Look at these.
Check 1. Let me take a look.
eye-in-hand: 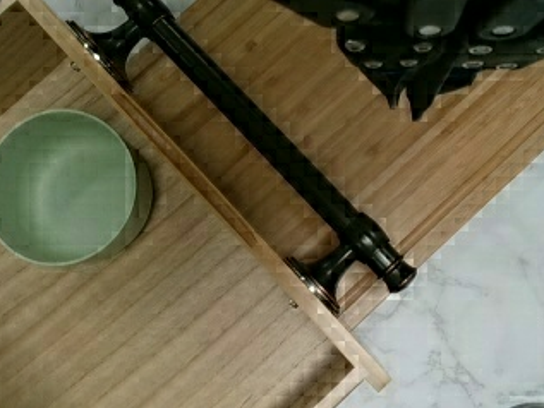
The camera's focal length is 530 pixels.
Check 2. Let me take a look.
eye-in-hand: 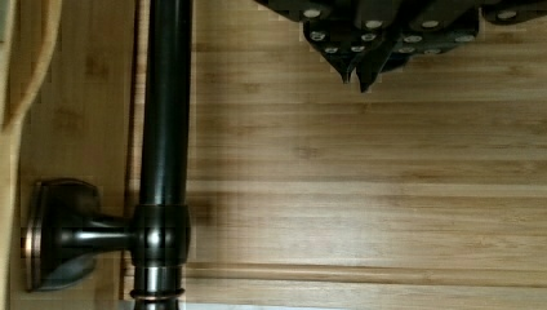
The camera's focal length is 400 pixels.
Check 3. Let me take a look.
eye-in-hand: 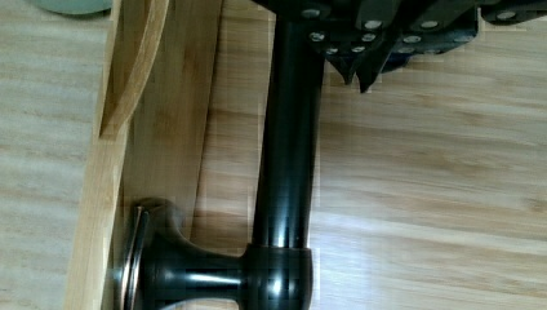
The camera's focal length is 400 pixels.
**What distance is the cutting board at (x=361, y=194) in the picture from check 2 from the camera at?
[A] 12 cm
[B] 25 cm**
B

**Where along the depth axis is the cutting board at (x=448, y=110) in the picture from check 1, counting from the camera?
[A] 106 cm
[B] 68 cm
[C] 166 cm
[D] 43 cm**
D

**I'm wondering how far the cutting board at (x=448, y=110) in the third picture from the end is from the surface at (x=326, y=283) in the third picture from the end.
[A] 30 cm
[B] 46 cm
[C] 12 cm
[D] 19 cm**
D

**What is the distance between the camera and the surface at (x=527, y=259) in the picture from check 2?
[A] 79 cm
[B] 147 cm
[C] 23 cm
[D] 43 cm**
C

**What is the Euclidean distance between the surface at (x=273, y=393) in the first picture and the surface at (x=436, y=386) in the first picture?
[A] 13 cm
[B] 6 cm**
A

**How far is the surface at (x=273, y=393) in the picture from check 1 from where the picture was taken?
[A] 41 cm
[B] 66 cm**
A

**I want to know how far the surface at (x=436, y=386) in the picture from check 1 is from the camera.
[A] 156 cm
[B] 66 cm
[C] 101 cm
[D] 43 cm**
D

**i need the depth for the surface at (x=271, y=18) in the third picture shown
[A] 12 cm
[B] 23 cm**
B

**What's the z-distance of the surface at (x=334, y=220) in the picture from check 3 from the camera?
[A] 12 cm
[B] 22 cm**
B

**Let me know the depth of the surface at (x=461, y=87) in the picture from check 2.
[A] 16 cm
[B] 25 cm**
B

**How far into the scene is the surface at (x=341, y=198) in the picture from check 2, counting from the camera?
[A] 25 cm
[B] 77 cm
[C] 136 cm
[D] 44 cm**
A

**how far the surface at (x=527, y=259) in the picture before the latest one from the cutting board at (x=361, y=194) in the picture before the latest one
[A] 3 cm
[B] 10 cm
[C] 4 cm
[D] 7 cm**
B

